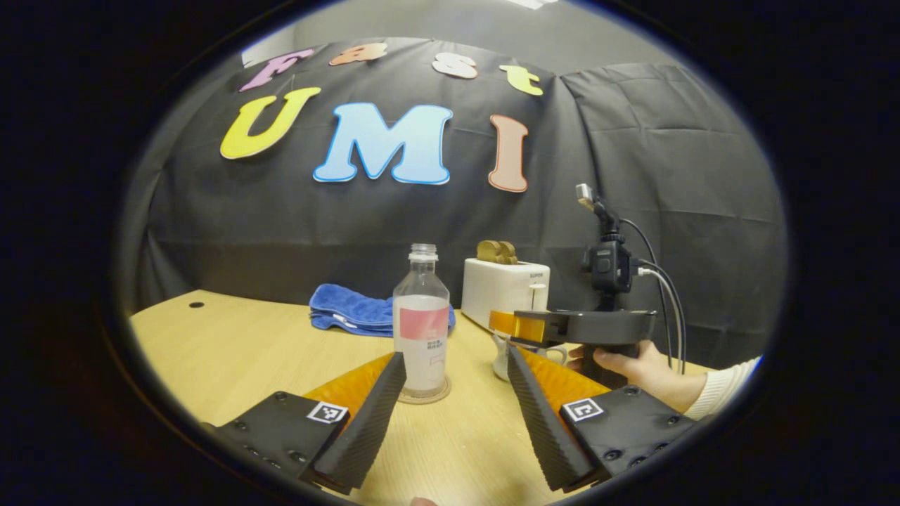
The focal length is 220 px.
Edge to edge, how wide is the bottle at (420, 292) in cm? Reply in plain English.
Answer:
Around 5.9 cm, I'd say.
which one is more distant the coaster at (408, 399) or the white toaster at (504, 289)
Reply in plain English.
Answer:
It's the white toaster.
